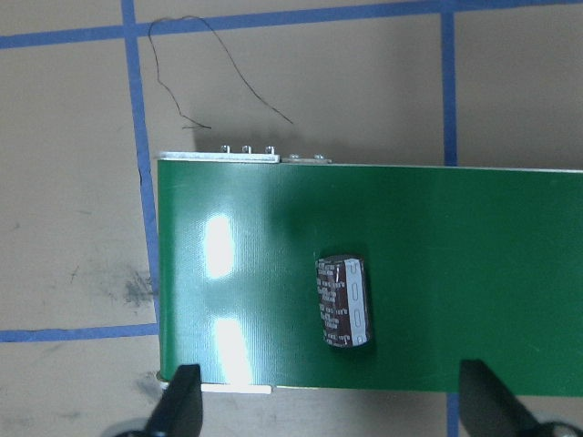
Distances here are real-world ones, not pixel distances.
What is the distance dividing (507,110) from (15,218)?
0.408 metres

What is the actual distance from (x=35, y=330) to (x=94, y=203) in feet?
0.410

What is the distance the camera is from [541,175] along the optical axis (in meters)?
0.268

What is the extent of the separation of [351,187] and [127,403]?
27.6 cm

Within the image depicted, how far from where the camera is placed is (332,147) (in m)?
0.335

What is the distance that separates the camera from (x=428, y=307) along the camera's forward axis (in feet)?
0.914

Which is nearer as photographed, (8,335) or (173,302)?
(173,302)

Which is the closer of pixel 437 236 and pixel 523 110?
pixel 437 236

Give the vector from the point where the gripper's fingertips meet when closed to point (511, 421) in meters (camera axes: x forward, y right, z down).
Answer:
(-0.050, 0.045, -0.005)

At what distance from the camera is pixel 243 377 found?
0.931ft

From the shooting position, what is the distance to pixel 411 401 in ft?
1.179

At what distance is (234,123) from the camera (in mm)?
335

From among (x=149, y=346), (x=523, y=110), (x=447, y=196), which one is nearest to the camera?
(x=447, y=196)

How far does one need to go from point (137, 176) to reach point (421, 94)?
0.772 feet

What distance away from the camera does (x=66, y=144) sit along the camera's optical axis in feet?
1.117

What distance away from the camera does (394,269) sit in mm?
277

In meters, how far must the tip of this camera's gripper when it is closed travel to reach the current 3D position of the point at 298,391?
0.221

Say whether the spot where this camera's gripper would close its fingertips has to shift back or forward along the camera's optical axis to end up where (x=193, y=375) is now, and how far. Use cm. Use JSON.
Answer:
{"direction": "back", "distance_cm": 2.4}

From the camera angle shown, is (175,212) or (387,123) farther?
(387,123)

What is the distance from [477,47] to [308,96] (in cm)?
13.4

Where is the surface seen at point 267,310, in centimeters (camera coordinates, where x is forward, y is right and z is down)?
(28.1, -1.9, 6.2)

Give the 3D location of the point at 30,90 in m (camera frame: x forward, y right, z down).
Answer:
(0.336, -0.212, -0.102)

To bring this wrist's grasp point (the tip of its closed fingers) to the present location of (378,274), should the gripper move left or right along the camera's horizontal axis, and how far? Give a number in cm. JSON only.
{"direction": "right", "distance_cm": 4.3}

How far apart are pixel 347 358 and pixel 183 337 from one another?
0.111m

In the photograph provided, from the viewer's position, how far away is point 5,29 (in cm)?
33.0

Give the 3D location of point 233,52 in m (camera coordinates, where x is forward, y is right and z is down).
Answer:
(0.328, -0.048, -0.129)

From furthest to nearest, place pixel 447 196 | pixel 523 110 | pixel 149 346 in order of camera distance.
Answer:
pixel 149 346, pixel 523 110, pixel 447 196
